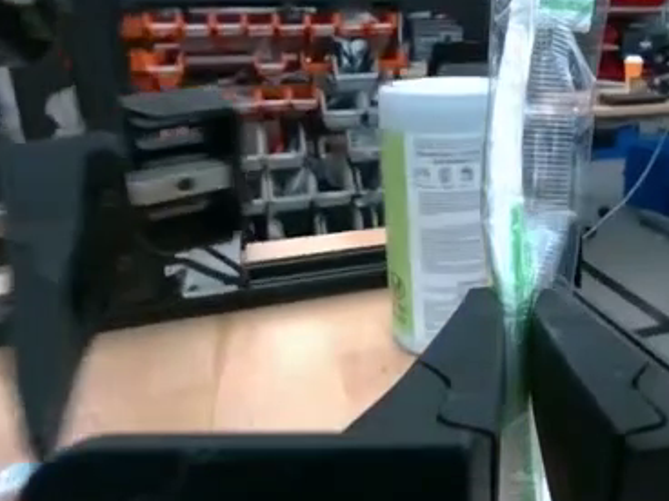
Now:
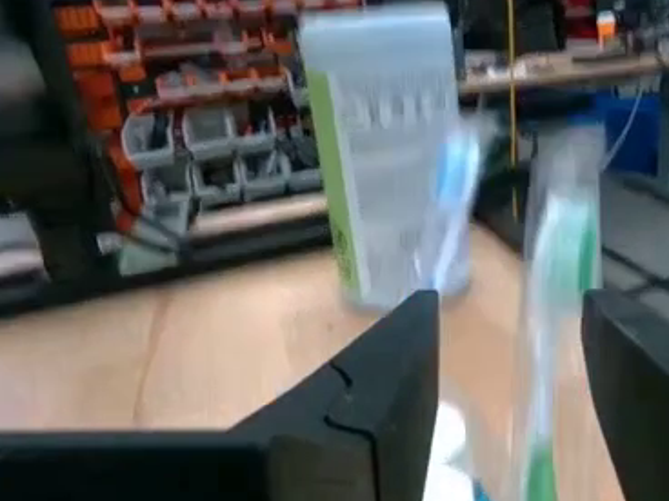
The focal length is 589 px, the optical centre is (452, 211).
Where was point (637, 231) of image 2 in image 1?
[651, 271]
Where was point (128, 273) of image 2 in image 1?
[189, 295]
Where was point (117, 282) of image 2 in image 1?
[181, 306]
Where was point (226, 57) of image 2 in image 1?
[262, 73]
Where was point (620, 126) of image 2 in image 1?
[642, 165]
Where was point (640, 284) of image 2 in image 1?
[651, 325]
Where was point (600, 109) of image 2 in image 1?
[622, 146]
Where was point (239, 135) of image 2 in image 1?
[269, 151]
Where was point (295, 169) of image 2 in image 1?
[321, 189]
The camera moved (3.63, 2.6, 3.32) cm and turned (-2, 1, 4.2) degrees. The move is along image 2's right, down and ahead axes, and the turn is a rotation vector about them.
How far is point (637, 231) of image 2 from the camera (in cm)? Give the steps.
Match in image 1: (651, 271)
Lens distortion: small
Without the rotation = (651, 271) rotated by (2, -1, -4.2) degrees = (642, 236)
Parallax in x = 642 − 637 = 5 px, too small to triangulate
Depth by eye ≈ 270.4 cm
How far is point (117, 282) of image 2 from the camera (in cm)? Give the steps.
Match in image 1: (181, 306)
Lens distortion: small
Without the rotation = (181, 306) rotated by (2, -1, -4.2) degrees = (177, 306)
Parallax in x = 177 − 117 = 60 px
Pixels from centre = 177 − 452 = -275 px
Depth = (focal length × move right − pixels from centre × move ahead) / parallax = (589 × 3.63 − (-275) × 3.32) / 60 = (2138.07 − (-913)) / 60 = 3051.07 / 60 = 50.9 cm
